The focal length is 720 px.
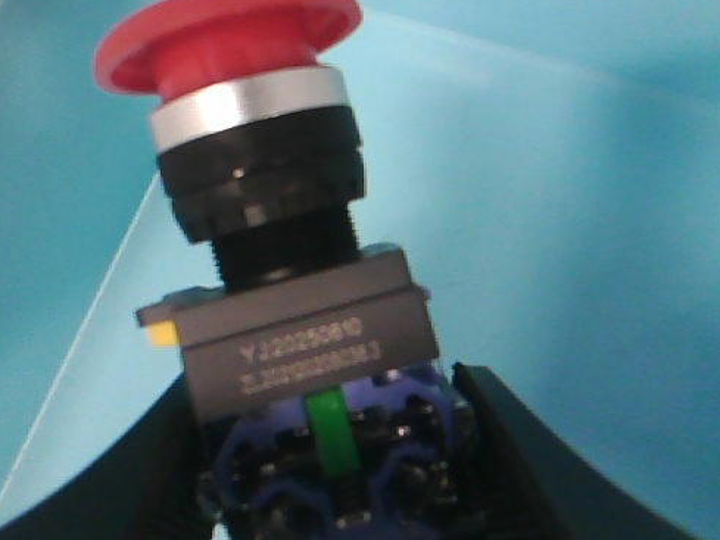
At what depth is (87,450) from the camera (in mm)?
231

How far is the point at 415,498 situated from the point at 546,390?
167 mm

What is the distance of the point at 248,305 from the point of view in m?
0.10

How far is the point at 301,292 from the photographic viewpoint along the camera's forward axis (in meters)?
0.10

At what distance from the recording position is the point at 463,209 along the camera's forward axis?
0.25 metres

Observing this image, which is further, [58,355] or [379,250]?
[58,355]

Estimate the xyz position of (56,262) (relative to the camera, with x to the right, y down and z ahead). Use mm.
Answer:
(-93, -2, 221)

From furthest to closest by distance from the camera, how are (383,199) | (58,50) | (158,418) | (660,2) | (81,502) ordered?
(383,199) → (660,2) → (58,50) → (158,418) → (81,502)

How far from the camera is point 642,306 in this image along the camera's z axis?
24.3 cm

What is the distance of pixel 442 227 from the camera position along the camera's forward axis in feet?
0.82

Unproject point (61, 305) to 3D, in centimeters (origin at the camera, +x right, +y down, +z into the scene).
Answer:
(-9.6, 1.1, 23.0)

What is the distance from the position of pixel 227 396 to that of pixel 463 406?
0.106ft

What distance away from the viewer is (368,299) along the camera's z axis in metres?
0.10

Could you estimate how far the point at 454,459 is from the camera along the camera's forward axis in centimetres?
10.0

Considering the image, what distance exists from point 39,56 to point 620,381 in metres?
0.20

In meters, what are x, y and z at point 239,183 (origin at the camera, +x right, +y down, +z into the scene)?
(-0.017, -0.012, 0.098)

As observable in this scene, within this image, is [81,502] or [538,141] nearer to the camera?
[81,502]

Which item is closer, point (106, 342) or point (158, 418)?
point (158, 418)

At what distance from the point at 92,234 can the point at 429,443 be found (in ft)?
0.58

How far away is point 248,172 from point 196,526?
4.6cm

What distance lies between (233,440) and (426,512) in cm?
2.7

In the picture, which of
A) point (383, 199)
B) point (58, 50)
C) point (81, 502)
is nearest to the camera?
point (81, 502)

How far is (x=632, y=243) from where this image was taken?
24.9 cm
